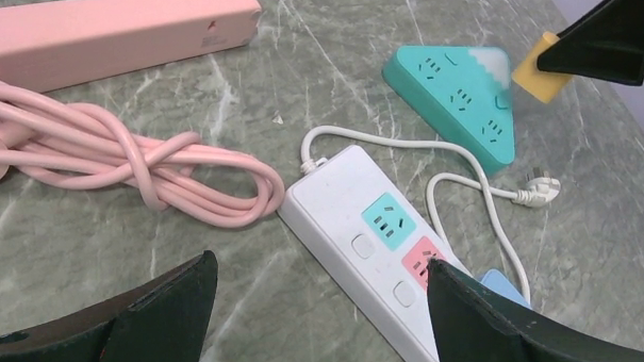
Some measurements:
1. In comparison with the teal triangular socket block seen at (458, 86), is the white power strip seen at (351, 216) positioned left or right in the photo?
left
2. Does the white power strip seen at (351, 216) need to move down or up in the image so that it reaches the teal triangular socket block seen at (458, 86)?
up
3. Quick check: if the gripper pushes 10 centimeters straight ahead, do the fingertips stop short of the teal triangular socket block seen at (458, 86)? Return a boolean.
true
